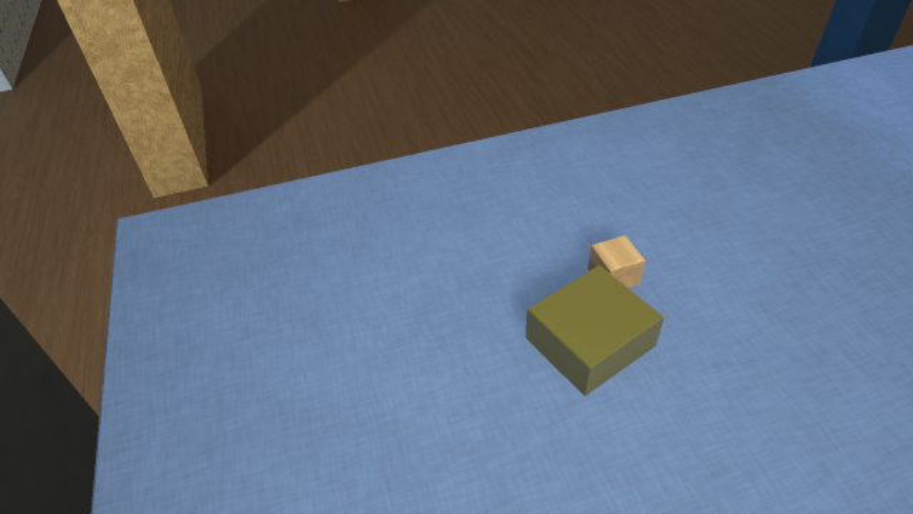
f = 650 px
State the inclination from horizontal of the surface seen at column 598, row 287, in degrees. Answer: About 0°.
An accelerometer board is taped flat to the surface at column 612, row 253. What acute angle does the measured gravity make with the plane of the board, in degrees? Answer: About 90°.
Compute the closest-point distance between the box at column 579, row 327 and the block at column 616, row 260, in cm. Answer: About 0.6 cm.
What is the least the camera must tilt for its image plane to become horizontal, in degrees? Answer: About 44°.
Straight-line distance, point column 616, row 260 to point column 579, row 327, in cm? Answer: About 7.4 cm.
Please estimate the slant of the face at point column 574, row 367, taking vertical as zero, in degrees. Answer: About 0°.
